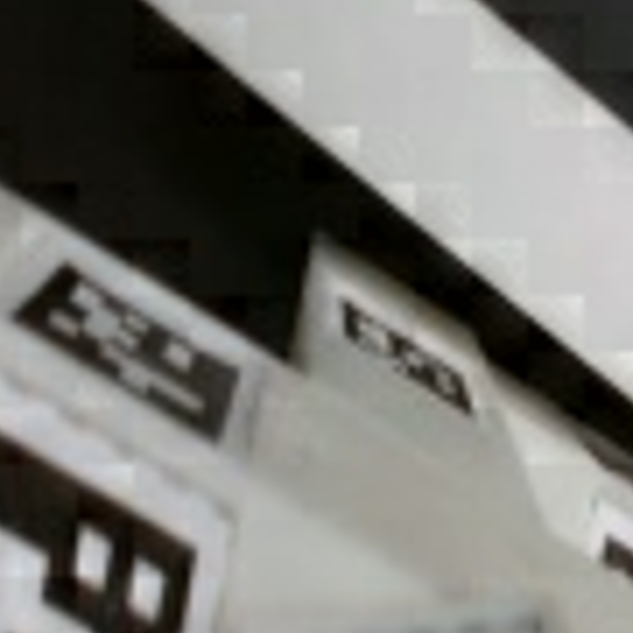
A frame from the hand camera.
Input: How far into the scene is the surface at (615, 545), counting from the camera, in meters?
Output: 0.177 m.
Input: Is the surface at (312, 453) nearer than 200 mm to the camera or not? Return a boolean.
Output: True
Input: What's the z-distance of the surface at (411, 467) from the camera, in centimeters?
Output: 12.0 cm.
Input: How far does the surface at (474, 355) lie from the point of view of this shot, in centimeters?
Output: 18.5 cm.
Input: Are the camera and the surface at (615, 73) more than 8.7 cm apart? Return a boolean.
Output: True
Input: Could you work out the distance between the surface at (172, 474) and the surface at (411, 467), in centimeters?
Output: 3.1 cm.
